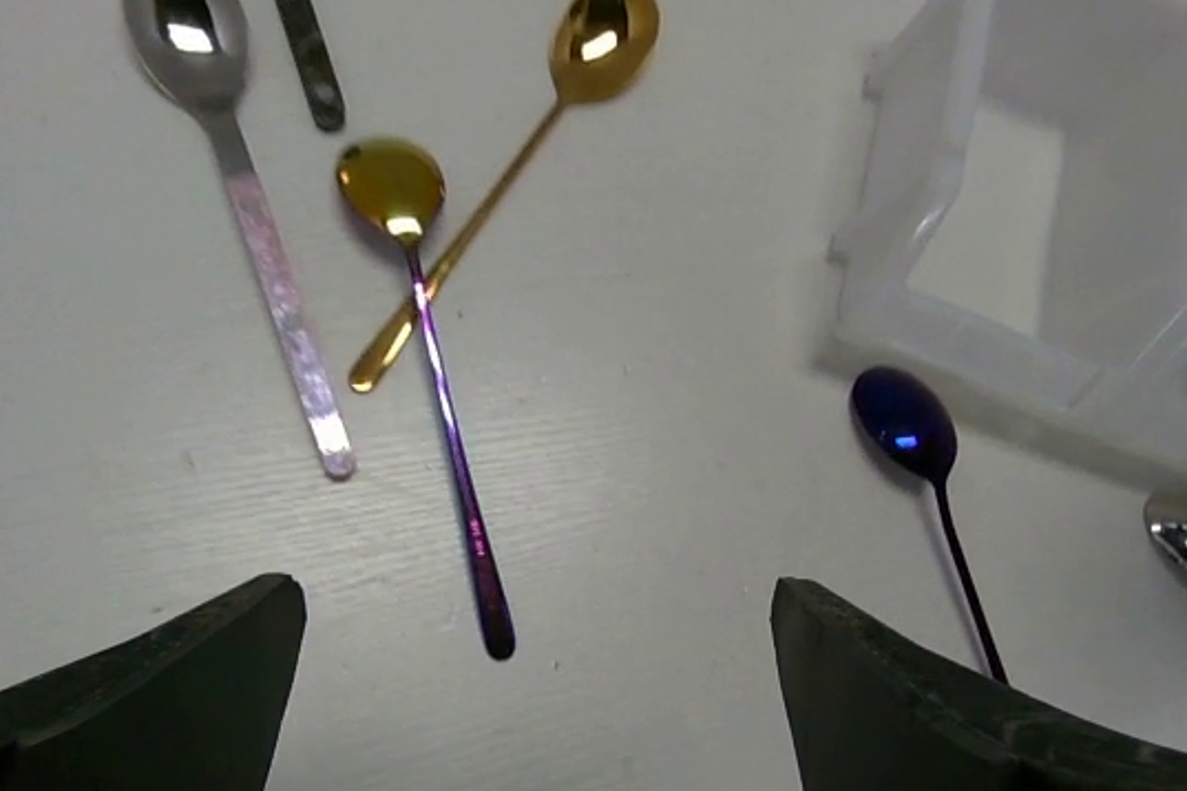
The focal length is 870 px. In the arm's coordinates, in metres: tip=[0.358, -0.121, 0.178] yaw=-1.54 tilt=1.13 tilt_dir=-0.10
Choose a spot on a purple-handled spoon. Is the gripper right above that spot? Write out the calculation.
Purple-handled spoon: pixel (454, 434)
Going straight down, the gripper lands at: (426, 648)
Error right in the image: about 0.006 m
Error up in the image: about 0.078 m
Image right, in the arm's axes = (cos(yaw), sin(yaw)) = (cos(-1.54), sin(-1.54)) = (0.031, -1.000)
Image up, in the arm's axes = (-sin(yaw), cos(yaw)) = (1.000, 0.031)
Move = error right * image right + error up * image up = 0.006 * (0.031, -1.000) + 0.078 * (1.000, 0.031) = (0.078, -0.004) m
Target = tip + move = (0.358, -0.121) + (0.078, -0.004) = (0.436, -0.125) m
Distance to move = sqrt(0.078^2 + (-0.004)^2) = 0.078 m
Lined up (within 0.02 m)? 0.078 >= 0.02, so no
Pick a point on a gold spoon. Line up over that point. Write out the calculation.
Gold spoon: pixel (600, 45)
Going straight down, the gripper lands at: (426, 648)
Error right in the image: about 0.058 m
Error up in the image: about 0.242 m
Image right, in the arm's axes = (cos(yaw), sin(yaw)) = (cos(-1.54), sin(-1.54)) = (0.031, -1.000)
Image up, in the arm's axes = (-sin(yaw), cos(yaw)) = (1.000, 0.031)
Move = error right * image right + error up * image up = 0.058 * (0.031, -1.000) + 0.242 * (1.000, 0.031) = (0.244, -0.050) m
Target = tip + move = (0.358, -0.121) + (0.244, -0.050) = (0.602, -0.171) m
Distance to move = sqrt(0.244^2 + (-0.050)^2) = 0.249 m
Lined up before moving (within 0.02 m)? 0.249 >= 0.02, so no
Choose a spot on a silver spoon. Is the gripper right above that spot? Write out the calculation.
Silver spoon: pixel (255, 206)
Going straight down, the gripper lands at: (426, 648)
Error right in the image: about -0.070 m
Error up in the image: about 0.158 m
Image right, in the arm's axes = (cos(yaw), sin(yaw)) = (cos(-1.54), sin(-1.54)) = (0.031, -1.000)
Image up, in the arm's axes = (-sin(yaw), cos(yaw)) = (1.000, 0.031)
Move = error right * image right + error up * image up = -0.070 * (0.031, -1.000) + 0.158 * (1.000, 0.031) = (0.156, 0.075) m
Target = tip + move = (0.358, -0.121) + (0.156, 0.075) = (0.514, -0.046) m
Distance to move = sqrt(0.156^2 + 0.075^2) = 0.173 m
Lined up (within 0.02 m)? 0.173 >= 0.02, so no
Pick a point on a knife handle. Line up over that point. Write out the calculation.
Knife handle: pixel (306, 45)
Going straight down, the gripper lands at: (426, 648)
Error right in the image: about -0.057 m
Error up in the image: about 0.229 m
Image right, in the arm's axes = (cos(yaw), sin(yaw)) = (cos(-1.54), sin(-1.54)) = (0.031, -1.000)
Image up, in the arm's axes = (-sin(yaw), cos(yaw)) = (1.000, 0.031)
Move = error right * image right + error up * image up = -0.057 * (0.031, -1.000) + 0.229 * (1.000, 0.031) = (0.227, 0.064) m
Target = tip + move = (0.358, -0.121) + (0.227, 0.064) = (0.585, -0.057) m
Distance to move = sqrt(0.227^2 + 0.064^2) = 0.236 m
Lined up before moving (within 0.02 m)? 0.236 >= 0.02, so no
